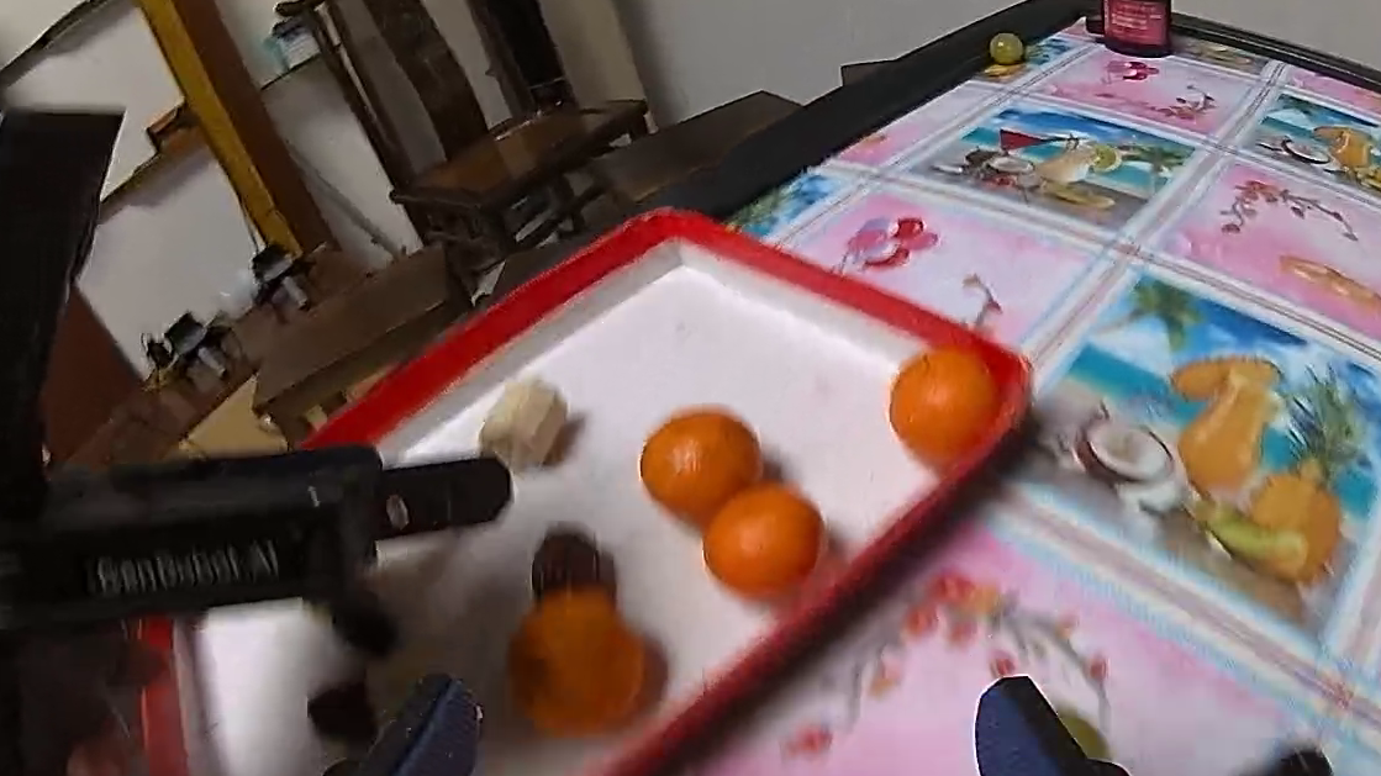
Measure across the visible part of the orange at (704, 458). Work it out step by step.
True span ≈ 3.6 cm
Opposite edges: (653, 499), (747, 425)
Apparent span = √((747 - 653)² + (499 - 425)²) = 120 px
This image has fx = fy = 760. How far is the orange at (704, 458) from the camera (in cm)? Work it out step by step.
Depth = focal length · true span / apparent span = 760 · 3.6 / 120 = 22.8 cm
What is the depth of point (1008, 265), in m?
0.304
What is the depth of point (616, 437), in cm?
28.0
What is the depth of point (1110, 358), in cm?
25.3
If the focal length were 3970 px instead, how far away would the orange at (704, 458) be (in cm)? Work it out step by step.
Depth = focal length · true span / apparent span = 3970 · 3.6 / 120 = 119.1 cm
